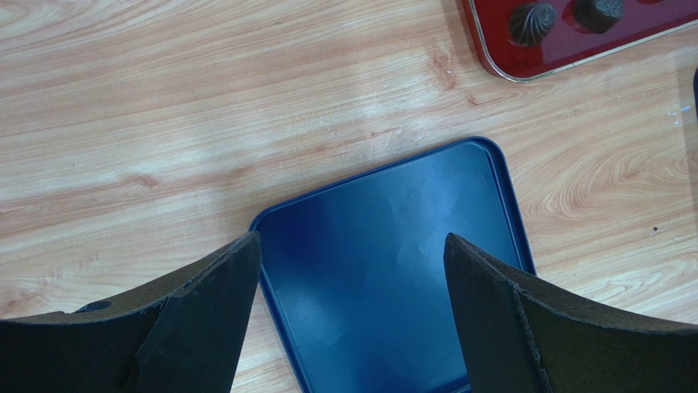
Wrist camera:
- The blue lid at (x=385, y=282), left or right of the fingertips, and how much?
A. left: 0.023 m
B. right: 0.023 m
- B
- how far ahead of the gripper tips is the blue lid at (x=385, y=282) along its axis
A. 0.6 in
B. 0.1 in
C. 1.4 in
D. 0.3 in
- C
